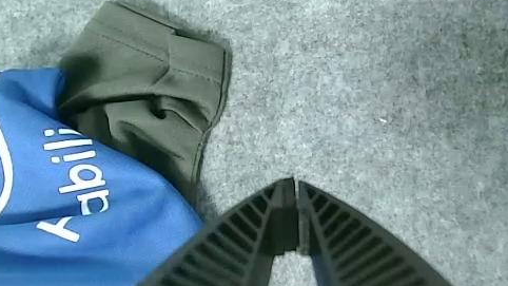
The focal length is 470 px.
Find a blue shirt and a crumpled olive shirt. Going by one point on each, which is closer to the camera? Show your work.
Blue shirt: at (73, 239), depth ≈ 20.2 cm
Crumpled olive shirt: at (151, 91), depth ≈ 22.2 cm
Comparison: 20.2 < 22.2
Answer: blue shirt
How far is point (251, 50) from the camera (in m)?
0.23
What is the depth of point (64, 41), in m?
0.26
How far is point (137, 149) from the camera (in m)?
0.22
